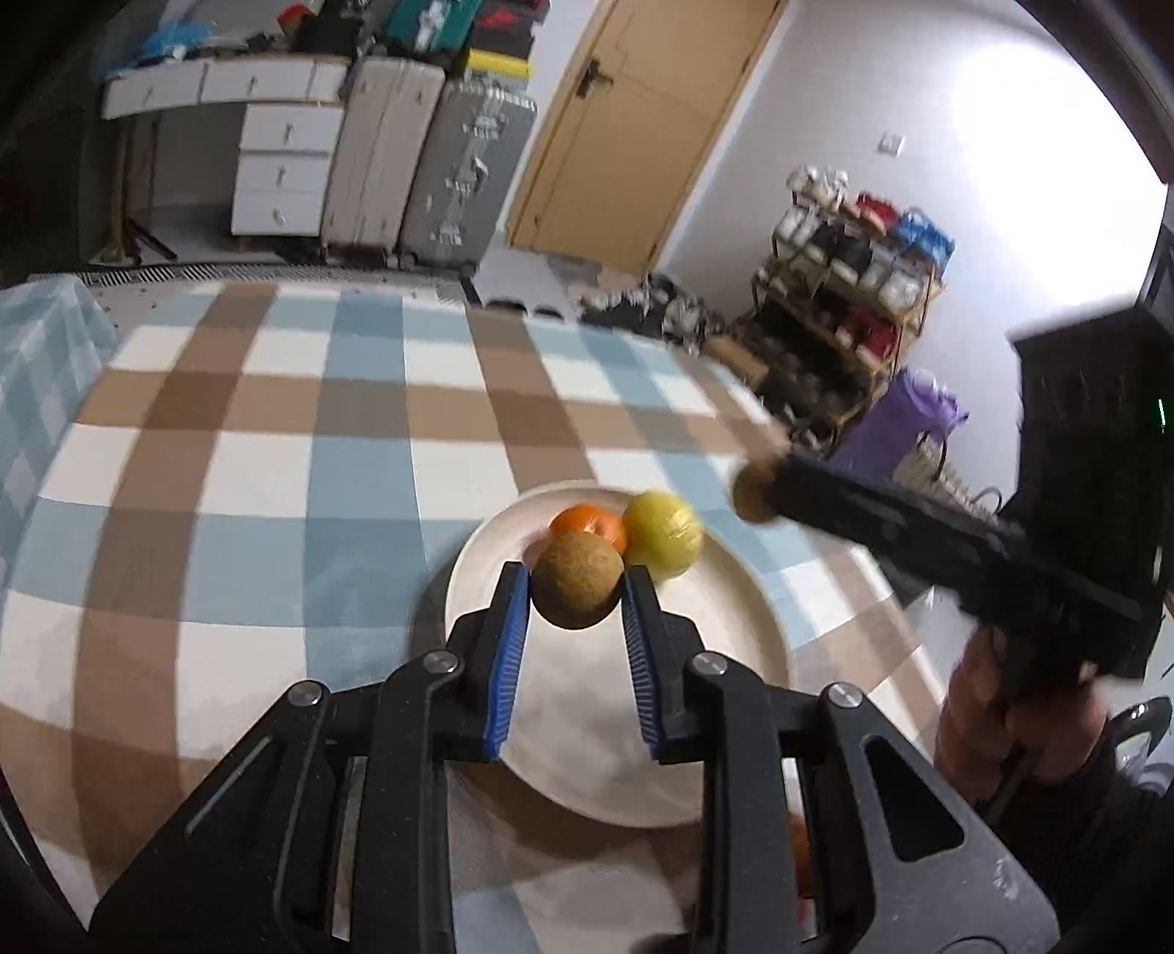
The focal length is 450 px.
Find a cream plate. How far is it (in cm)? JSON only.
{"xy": [577, 746], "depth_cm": 17.8}
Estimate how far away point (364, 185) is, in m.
1.207
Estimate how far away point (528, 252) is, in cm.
215.4
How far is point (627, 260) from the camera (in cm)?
244.4
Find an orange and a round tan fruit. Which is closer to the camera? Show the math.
Orange: pixel (585, 518), depth ≈ 23.7 cm
Round tan fruit: pixel (577, 574), depth ≈ 11.8 cm
Compare the depths: 11.8 < 23.7
Closer to the camera: round tan fruit
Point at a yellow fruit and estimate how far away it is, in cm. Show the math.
Position in the image: (666, 534)
Endpoints: (624, 513), (698, 557)
Apparent span = √((698 - 624)² + (557 - 513)²) = 86 px
Actual span ≈ 5.0 cm
Depth = focal length · actual span / apparent span = 450 · 5.0 / 86 = 26.2 cm
